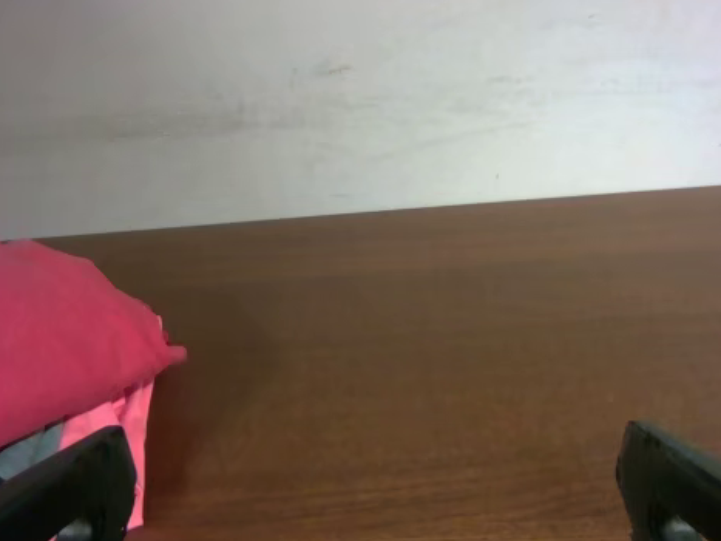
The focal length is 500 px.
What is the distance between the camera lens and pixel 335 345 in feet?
1.316

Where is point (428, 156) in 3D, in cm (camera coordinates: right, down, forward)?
(8.0, -13.4, 59.0)

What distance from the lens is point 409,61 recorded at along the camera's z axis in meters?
0.540

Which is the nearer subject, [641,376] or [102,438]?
[102,438]

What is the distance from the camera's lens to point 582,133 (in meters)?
0.573

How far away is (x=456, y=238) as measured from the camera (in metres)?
0.543

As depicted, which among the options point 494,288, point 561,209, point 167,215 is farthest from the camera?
point 167,215

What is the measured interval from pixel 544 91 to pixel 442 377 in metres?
0.369

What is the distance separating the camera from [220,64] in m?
0.546

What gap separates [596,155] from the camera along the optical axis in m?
0.585

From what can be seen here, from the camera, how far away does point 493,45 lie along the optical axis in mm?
530

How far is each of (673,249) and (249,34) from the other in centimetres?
48.4

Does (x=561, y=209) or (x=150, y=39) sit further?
(x=561, y=209)

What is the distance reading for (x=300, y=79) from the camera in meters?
0.552

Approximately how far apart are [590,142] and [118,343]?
1.751 feet

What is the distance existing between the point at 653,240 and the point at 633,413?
10.10 inches

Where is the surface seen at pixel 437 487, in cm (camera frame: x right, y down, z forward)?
(4.4, 12.2, 28.0)

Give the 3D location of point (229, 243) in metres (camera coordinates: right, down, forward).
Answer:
(-0.151, -0.031, 0.585)

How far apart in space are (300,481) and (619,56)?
1.748 ft

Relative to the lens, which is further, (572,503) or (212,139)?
(212,139)

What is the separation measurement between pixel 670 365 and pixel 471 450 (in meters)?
0.164

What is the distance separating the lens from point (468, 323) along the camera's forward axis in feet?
1.339

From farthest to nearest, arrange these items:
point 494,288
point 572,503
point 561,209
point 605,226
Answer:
1. point 561,209
2. point 605,226
3. point 494,288
4. point 572,503
